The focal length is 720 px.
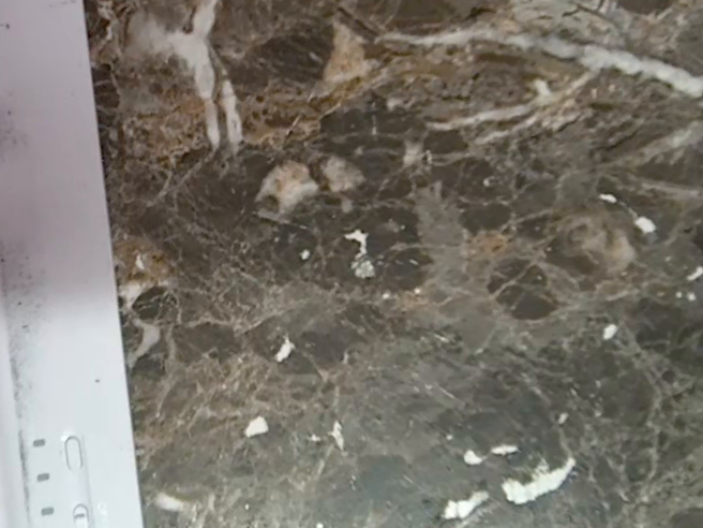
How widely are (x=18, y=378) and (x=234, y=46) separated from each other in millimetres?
97

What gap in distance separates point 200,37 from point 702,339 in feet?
0.524

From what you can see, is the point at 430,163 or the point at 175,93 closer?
the point at 175,93

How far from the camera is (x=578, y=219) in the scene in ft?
0.707

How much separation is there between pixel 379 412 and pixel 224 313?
0.161 ft

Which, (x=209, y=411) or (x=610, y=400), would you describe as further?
(x=610, y=400)

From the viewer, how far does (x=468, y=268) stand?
0.207 meters

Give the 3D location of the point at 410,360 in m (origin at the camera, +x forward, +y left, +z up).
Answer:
(0.204, -0.014, -0.024)

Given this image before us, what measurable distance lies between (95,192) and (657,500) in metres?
0.174

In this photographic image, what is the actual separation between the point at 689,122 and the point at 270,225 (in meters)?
0.120

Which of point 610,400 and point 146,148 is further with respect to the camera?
point 610,400

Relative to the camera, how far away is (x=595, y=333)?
0.219 m

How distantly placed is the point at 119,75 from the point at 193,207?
37 millimetres

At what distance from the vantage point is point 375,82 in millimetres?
197

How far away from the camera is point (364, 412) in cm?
20.1

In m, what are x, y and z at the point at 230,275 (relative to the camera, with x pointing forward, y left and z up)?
(0.188, 0.033, -0.003)

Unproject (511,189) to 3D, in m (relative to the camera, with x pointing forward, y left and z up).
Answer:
(0.210, -0.041, 0.019)

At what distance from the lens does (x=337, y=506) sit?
0.657 feet

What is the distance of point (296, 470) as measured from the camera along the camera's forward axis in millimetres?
197

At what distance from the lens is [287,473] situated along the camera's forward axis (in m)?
0.196

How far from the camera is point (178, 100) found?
0.596 feet
